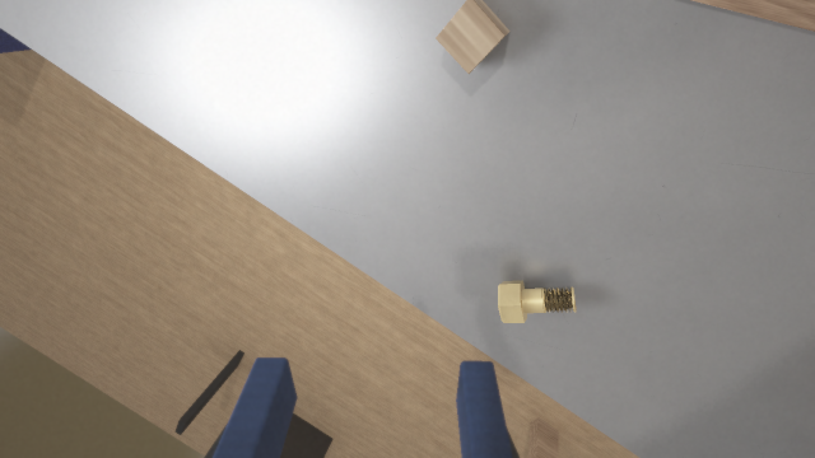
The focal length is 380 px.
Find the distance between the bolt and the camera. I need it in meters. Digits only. 0.296
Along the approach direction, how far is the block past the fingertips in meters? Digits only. 0.168
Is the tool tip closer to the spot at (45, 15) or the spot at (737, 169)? spot at (737, 169)
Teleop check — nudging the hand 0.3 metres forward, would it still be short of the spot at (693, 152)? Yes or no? no
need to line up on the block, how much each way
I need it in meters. 0.041 to the right, then 0.072 up
